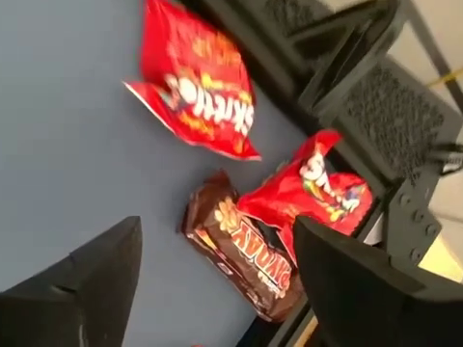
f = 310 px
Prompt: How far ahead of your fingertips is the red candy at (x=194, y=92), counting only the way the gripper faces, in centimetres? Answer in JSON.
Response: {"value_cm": 4.5}

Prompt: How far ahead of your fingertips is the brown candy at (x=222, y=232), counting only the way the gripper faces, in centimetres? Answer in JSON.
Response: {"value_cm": 3.9}

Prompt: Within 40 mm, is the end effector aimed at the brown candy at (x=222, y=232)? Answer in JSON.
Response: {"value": true}

